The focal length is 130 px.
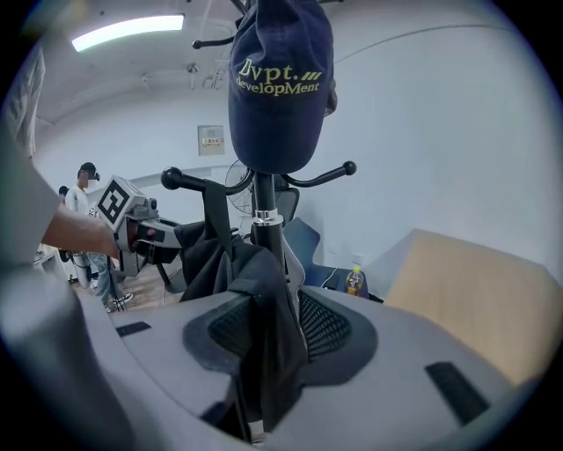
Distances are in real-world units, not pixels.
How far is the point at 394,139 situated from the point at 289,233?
2.954 ft

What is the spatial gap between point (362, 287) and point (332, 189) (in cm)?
81.7

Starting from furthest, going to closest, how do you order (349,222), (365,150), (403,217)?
(349,222), (365,150), (403,217)

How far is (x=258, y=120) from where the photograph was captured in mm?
121

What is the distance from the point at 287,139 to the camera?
0.139 meters

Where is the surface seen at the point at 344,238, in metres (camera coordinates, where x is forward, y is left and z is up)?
(1.118, -0.551, -0.143)

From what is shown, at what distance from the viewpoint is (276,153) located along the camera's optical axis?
15.1cm

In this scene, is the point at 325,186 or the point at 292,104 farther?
the point at 325,186

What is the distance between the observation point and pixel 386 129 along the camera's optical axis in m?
0.634

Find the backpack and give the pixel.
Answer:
[265, 299]

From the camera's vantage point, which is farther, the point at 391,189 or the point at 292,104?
the point at 391,189

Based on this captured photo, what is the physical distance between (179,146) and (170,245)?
2.440 meters

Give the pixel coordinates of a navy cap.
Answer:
(278, 79)

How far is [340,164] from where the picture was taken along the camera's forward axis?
1.000 m

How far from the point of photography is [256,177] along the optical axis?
0.630ft

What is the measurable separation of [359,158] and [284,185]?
647 millimetres

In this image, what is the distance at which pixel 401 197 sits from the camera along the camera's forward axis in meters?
0.675

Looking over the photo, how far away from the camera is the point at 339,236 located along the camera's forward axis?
3.788 feet

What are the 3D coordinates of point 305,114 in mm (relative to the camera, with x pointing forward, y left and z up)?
(119, -25, 116)
